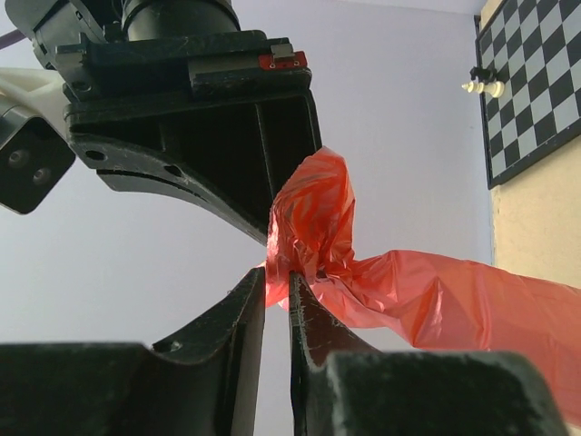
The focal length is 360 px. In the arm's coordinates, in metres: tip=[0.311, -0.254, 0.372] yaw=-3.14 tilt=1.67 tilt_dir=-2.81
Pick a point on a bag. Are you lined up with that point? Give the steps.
Bag: at (440, 302)
Going straight down, the gripper lands at: (278, 279)
Error right in the picture ≈ 0.000 m
Error up in the picture ≈ 0.010 m (as if seen from straight overhead; perspective puts the point's pixel below the landing spot)
Picture right, in the arm's axes = (cos(yaw), sin(yaw)) = (cos(-3.14), sin(-3.14)) = (-1.000, -0.002)
Picture up, in the arm's axes = (-sin(yaw), cos(yaw)) = (0.002, -1.000)
Move = error right × picture right + error up × picture up = 0.000 × (-1.000, -0.002) + 0.010 × (0.002, -1.000) = (0.000, -0.010) m
Goal = tip + move = (0.311, -0.254) + (0.000, -0.010) = (0.311, -0.264) m
Distance to move = √(0.000² + (-0.010)²) = 0.010 m
Lined up (within 0.02 m)? 0.010 < 0.02, so yes
